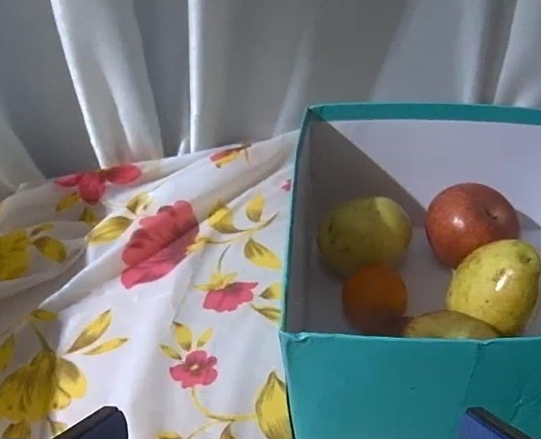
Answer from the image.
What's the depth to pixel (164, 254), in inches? Approx. 16.1in.
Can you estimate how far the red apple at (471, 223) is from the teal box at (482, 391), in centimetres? Approx. 15.3cm.
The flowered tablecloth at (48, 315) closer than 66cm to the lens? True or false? True.
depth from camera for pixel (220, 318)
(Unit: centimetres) Approx. 34.9cm.
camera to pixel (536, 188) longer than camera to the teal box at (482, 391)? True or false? True.
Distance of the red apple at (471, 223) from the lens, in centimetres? Approx. 32.6cm.
